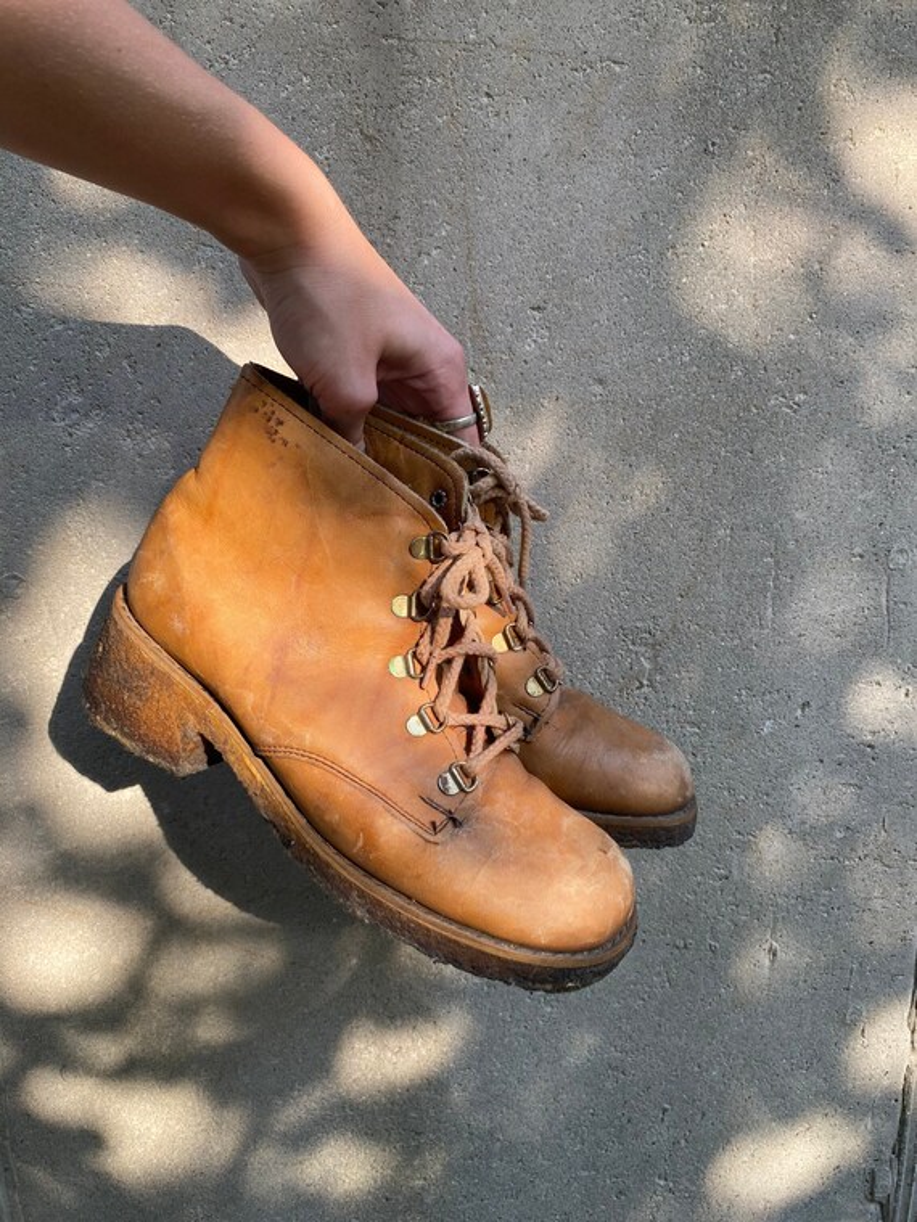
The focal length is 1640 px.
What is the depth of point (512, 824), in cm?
75.8
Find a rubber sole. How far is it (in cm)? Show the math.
Pixel: (209, 737)
Opposite edges: (89, 664), (581, 988)
Size in the image = √((581 - 89)² + (988 - 664)²) = 589 px
Physical size ≈ 27.6 cm
Distance = focal length · physical size / size in the image = 1640 · 27.6 / 589 = 76.8 cm
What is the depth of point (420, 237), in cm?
89.4
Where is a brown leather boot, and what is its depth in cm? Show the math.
Pixel: (356, 695)
Opposite edges: (192, 473), (573, 984)
Size in the image = √((573 - 192)² + (984 - 473)²) = 637 px
Physical size ≈ 29.3 cm
Distance = focal length · physical size / size in the image = 1640 · 29.3 / 637 = 75.4 cm
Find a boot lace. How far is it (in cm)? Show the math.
Pixel: (462, 642)
Opposite edges: (468, 790), (472, 507)
Size in the image = √((472 - 468)² + (790 - 507)²) = 283 px
Physical size ≈ 13.0 cm
Distance = focal length · physical size / size in the image = 1640 · 13.0 / 283 = 75.3 cm
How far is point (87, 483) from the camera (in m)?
0.882
